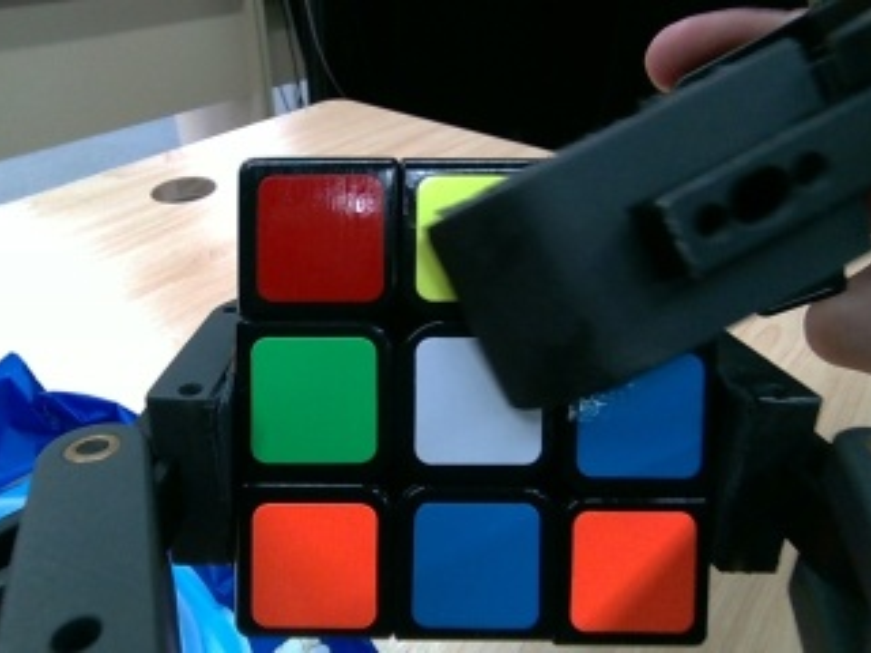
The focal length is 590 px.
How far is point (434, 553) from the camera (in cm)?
7.2
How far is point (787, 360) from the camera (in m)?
0.28
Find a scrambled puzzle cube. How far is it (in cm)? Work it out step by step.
Position in the image: (466, 406)
Edges: (232, 395), (708, 404)
Size in pixels = √((708 − 232)² + (404 − 395)²) = 476 px
True size ≈ 5.7 cm
Distance from the camera = focal length × true size / size in pixels = 590 × 5.7 / 476 = 7.1 cm
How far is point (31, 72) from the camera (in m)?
1.40
